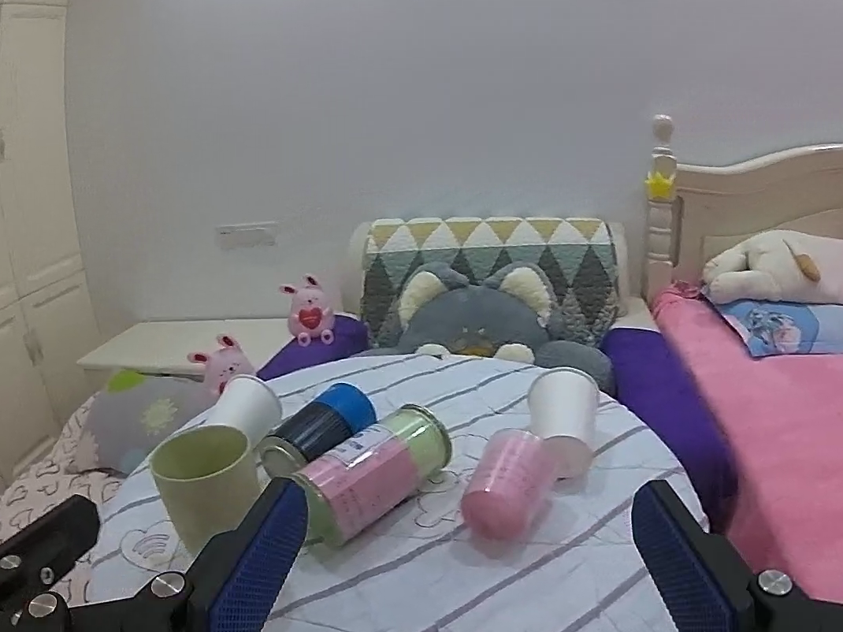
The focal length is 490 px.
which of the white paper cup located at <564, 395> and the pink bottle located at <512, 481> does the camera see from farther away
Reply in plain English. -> When the white paper cup located at <564, 395> and the pink bottle located at <512, 481> are compared by camera distance, the farther is the white paper cup.
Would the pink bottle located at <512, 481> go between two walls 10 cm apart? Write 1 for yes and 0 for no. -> 1
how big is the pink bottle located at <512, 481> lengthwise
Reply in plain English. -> The estimate for the length of the pink bottle located at <512, 481> is 8.4 cm.
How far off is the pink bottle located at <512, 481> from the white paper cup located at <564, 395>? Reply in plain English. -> Measured point to point, the white paper cup located at <564, 395> and the pink bottle located at <512, 481> are 12.2 cm apart.
